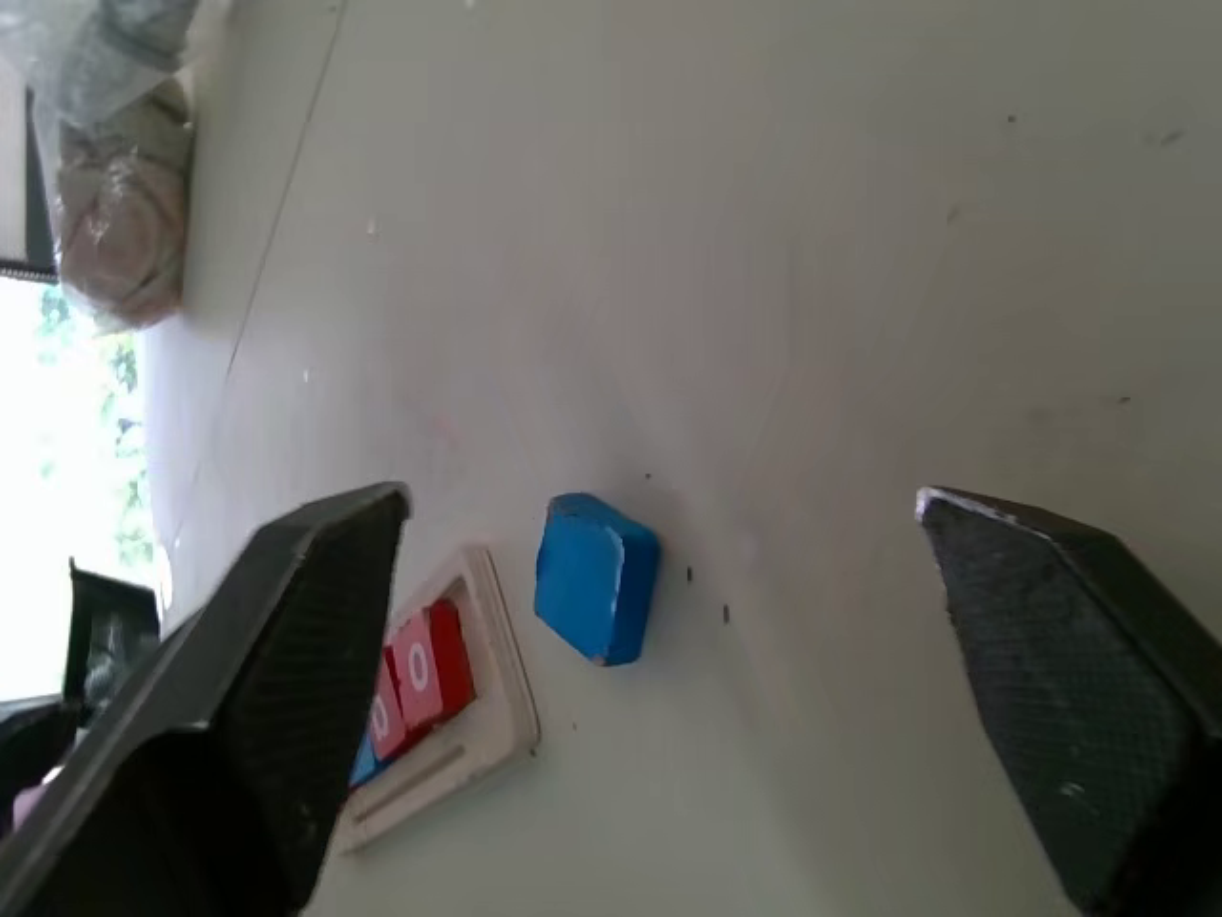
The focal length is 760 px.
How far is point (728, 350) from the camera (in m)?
0.142
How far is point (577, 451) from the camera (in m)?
0.180
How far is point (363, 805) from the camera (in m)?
0.277
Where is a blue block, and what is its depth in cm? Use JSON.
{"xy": [596, 568], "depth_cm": 16.1}
